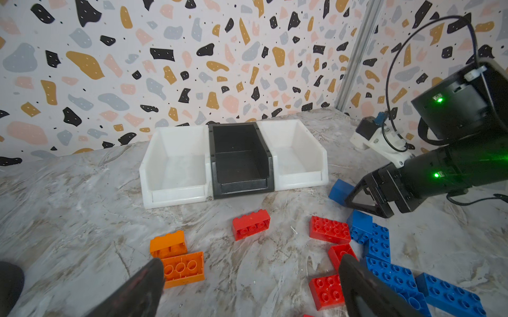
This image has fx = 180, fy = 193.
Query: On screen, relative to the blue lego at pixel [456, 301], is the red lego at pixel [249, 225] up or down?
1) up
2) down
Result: 1)
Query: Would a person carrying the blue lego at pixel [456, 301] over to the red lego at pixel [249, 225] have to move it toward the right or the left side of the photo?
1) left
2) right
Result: 1)
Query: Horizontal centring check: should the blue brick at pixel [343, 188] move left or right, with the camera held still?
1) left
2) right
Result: 1)
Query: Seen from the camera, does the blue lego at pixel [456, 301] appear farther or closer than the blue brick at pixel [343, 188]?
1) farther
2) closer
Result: 2)
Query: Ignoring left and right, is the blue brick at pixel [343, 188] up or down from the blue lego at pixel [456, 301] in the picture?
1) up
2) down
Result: 1)
